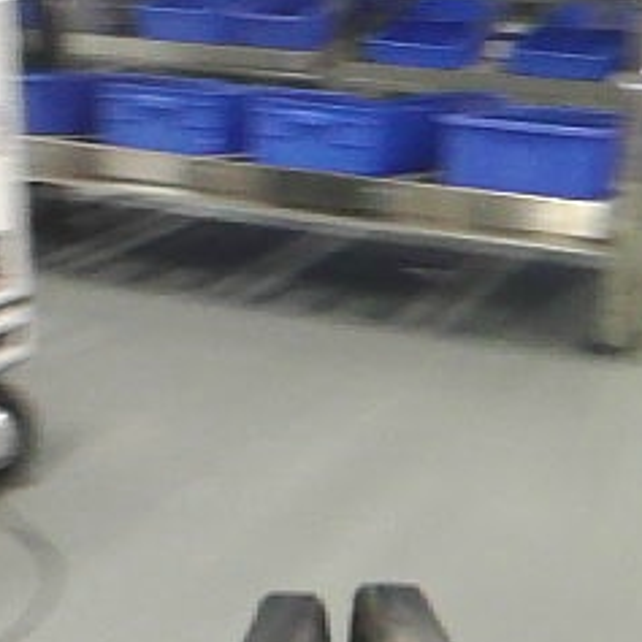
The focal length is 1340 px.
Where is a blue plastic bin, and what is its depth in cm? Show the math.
Position in the image: (513, 147)
Edge pixels: (444, 147), (620, 156)
Size in the image = sqrt((620 - 444)^2 + (156 - 147)^2) = 176 px
Physical size: about 36.5 cm
Distance = focal length * physical size / size in the image = 1340 * 36.5 / 176 = 277.9 cm
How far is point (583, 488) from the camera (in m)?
2.319
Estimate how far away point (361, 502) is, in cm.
226.8
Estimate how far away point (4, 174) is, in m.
2.163
